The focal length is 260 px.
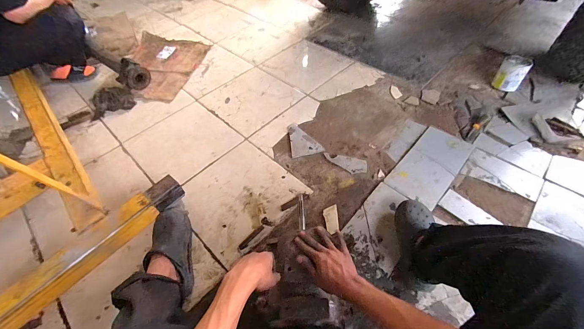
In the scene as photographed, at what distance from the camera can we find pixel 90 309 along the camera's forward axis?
0.767 metres

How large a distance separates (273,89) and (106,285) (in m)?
1.042

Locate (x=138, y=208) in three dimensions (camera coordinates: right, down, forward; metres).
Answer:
(-0.447, 0.129, 0.772)

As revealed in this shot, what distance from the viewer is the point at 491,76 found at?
1.340 m

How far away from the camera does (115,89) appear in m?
1.341

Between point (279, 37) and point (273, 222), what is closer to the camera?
point (273, 222)

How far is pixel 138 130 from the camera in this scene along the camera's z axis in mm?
1235

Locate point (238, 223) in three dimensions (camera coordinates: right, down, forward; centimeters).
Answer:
(-18.5, 20.3, 91.6)

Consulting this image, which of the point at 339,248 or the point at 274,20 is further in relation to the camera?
the point at 274,20

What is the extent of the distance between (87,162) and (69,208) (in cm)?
43.8

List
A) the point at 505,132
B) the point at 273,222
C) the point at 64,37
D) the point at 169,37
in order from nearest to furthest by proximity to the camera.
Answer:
the point at 273,222 < the point at 505,132 < the point at 64,37 < the point at 169,37

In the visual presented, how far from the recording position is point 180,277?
0.752m

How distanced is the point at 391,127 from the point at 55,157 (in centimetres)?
129.8

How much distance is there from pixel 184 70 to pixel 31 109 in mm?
697

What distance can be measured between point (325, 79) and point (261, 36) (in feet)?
1.921

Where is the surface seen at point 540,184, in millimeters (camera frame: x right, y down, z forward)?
(891, 72, 948)

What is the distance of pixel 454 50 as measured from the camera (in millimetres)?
1507

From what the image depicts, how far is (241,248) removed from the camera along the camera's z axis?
33.91 inches

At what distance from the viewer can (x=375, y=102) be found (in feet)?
4.136

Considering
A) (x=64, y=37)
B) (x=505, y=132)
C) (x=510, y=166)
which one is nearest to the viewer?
(x=510, y=166)

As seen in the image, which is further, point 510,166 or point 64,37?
point 64,37

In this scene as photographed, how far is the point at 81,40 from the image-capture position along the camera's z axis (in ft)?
4.645

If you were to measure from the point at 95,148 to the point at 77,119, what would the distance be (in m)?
0.236
